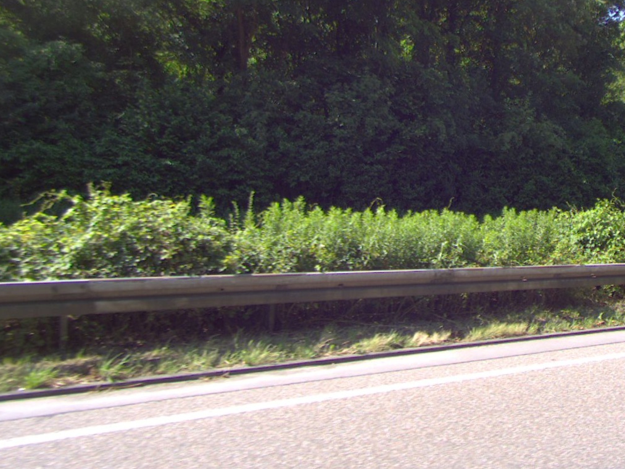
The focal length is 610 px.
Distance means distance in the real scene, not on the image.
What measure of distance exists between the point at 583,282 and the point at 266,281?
5225mm

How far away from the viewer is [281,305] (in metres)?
7.10

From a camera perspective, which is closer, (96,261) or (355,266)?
(96,261)

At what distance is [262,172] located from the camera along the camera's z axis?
24775 millimetres

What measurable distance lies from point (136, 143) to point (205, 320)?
16.5 meters

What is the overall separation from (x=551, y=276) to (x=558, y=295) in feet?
2.85

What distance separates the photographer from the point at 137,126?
886 inches

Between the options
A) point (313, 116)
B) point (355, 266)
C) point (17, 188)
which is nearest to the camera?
point (355, 266)

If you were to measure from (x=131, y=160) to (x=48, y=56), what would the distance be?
4.45 m

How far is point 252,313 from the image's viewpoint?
726 centimetres

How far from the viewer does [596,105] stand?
123ft

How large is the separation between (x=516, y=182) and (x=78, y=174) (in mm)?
19409

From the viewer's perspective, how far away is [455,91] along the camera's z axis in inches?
1062

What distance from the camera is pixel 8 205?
20.5 m

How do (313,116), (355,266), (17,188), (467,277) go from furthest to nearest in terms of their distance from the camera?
(313,116)
(17,188)
(467,277)
(355,266)

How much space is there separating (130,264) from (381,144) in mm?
23124

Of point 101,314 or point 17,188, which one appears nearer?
point 101,314

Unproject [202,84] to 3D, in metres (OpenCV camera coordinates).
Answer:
(-4.06, -5.45, 23.62)

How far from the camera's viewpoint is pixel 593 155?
3066cm

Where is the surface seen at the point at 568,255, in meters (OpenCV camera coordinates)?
(3.80, 0.30, 8.58)

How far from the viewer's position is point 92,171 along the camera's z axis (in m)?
21.7

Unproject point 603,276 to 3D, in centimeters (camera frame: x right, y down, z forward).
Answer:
(424, 60, 837)

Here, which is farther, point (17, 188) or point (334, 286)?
point (17, 188)
